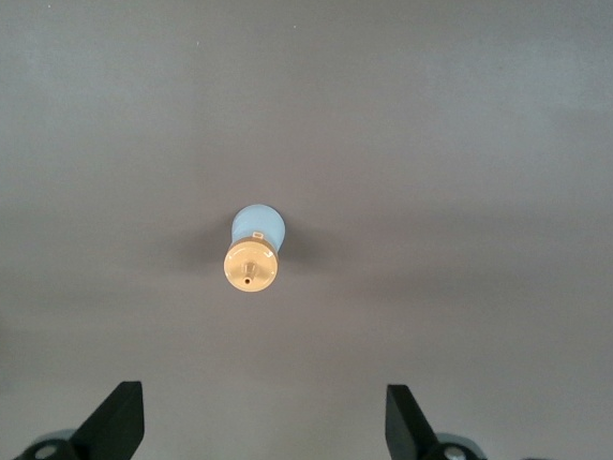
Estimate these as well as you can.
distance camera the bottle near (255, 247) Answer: 404 millimetres
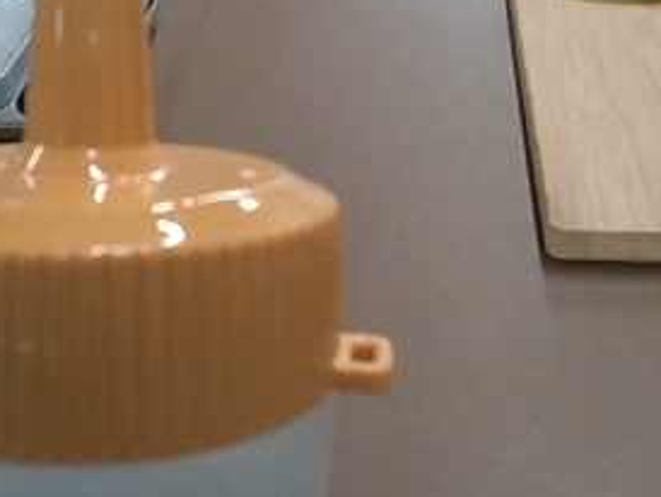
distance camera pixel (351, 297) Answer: 373 millimetres
